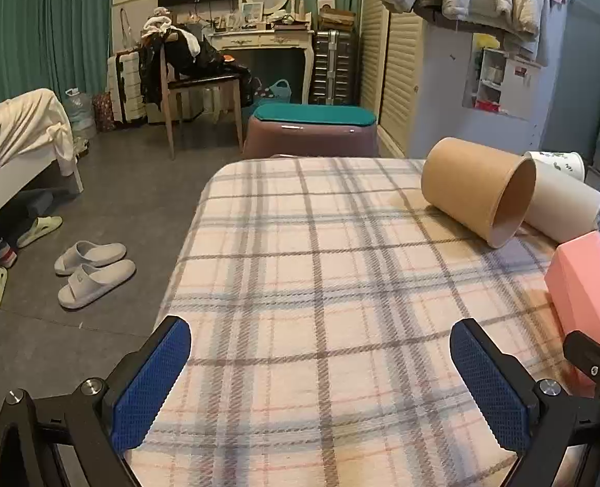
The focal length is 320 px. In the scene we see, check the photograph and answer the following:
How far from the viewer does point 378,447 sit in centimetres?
12.5

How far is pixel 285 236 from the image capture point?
0.259 meters

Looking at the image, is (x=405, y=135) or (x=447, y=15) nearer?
(x=447, y=15)

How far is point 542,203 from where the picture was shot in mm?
241

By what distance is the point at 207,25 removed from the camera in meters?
2.072

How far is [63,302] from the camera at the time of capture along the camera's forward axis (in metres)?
0.775

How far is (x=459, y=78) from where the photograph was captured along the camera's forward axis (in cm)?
101.3

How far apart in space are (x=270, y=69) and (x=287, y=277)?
2429 millimetres

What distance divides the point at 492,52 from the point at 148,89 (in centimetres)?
179.6

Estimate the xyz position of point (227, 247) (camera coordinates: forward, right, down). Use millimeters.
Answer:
(245, -57, 3)

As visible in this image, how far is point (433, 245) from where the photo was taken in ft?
0.826

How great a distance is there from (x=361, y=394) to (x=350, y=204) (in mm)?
192

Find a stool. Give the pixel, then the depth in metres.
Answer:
[313, 130], 0.676 metres

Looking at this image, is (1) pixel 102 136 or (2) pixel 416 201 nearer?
(2) pixel 416 201

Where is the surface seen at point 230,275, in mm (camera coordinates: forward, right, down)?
(220, -49, 23)

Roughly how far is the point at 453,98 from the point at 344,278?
119.7 cm

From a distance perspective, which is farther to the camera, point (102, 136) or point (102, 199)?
point (102, 136)

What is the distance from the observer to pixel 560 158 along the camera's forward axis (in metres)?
0.300

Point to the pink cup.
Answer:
(594, 295)
